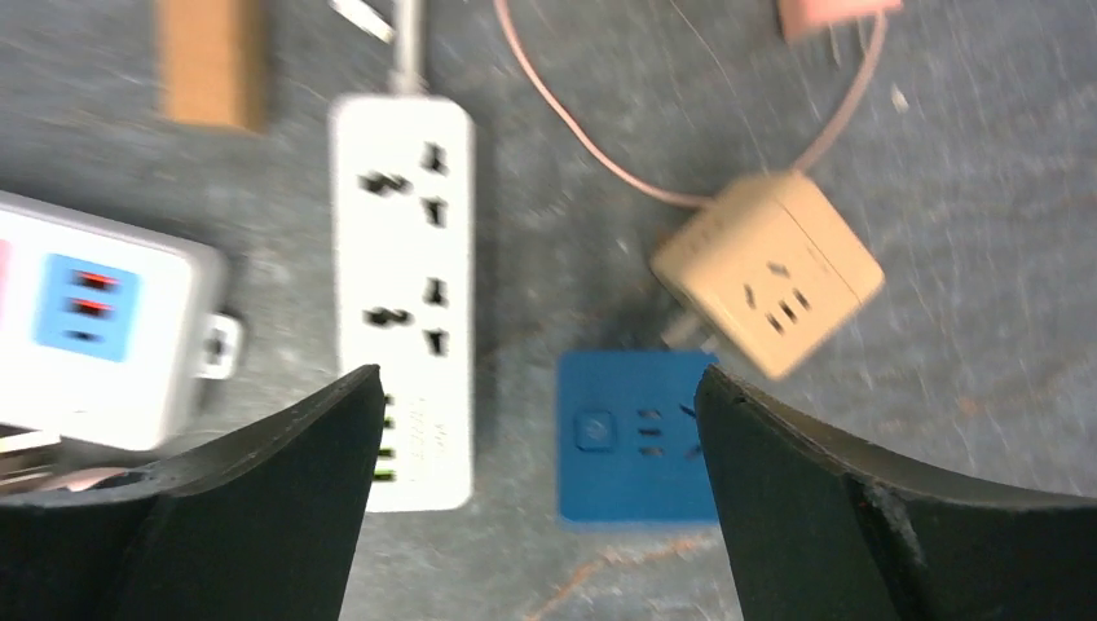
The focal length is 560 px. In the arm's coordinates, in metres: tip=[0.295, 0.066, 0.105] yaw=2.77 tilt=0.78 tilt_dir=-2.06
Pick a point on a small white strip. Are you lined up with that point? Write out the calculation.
Small white strip: at (401, 311)
Spot straight below the gripper: (515, 324)
Offset right in the picture: about -0.044 m
Offset up in the picture: about 0.009 m
Picture right, in the arm's axes = (cos(yaw), sin(yaw)) = (cos(2.77), sin(2.77)) = (-0.932, 0.363)
Picture up, in the arm's axes = (-sin(yaw), cos(yaw)) = (-0.363, -0.932)
Move = offset right * picture right + offset up * picture up = -0.044 * (-0.932, 0.363) + 0.009 * (-0.363, -0.932) = (0.038, -0.024) m
Goal = tip + move = (0.295, 0.066) + (0.038, -0.024) = (0.333, 0.042) m
Distance to move = sqrt(0.038^2 + (-0.024)^2) = 0.045 m
Lined up (within 0.02 m)? 0.045 >= 0.02, so no
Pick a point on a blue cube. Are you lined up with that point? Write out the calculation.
Blue cube: at (634, 432)
Spot straight below the gripper: (515, 324)
Offset right in the picture: about 0.045 m
Offset up in the picture: about -0.039 m
Picture right, in the arm's axes = (cos(yaw), sin(yaw)) = (cos(2.77), sin(2.77)) = (-0.932, 0.363)
Picture up, in the arm's axes = (-sin(yaw), cos(yaw)) = (-0.363, -0.932)
Move = offset right * picture right + offset up * picture up = 0.045 * (-0.932, 0.363) + (-0.039) * (-0.363, -0.932) = (-0.028, 0.053) m
Goal = tip + move = (0.295, 0.066) + (-0.028, 0.053) = (0.267, 0.119) m
Distance to move = sqrt((-0.028)^2 + 0.053^2) = 0.060 m
Lined up (within 0.02 m)? 0.060 >= 0.02, so no
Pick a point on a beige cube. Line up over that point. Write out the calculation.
Beige cube: at (770, 272)
Spot straight below the gripper: (515, 324)
Offset right in the picture: about 0.087 m
Offset up in the picture: about 0.025 m
Picture right, in the arm's axes = (cos(yaw), sin(yaw)) = (cos(2.77), sin(2.77)) = (-0.932, 0.363)
Picture up, in the arm's axes = (-sin(yaw), cos(yaw)) = (-0.363, -0.932)
Move = offset right * picture right + offset up * picture up = 0.087 * (-0.932, 0.363) + 0.025 * (-0.363, -0.932) = (-0.090, 0.008) m
Goal = tip + move = (0.295, 0.066) + (-0.090, 0.008) = (0.205, 0.074) m
Distance to move = sqrt((-0.090)^2 + 0.008^2) = 0.090 m
Lined up before moving (within 0.02 m)? 0.090 >= 0.02, so no
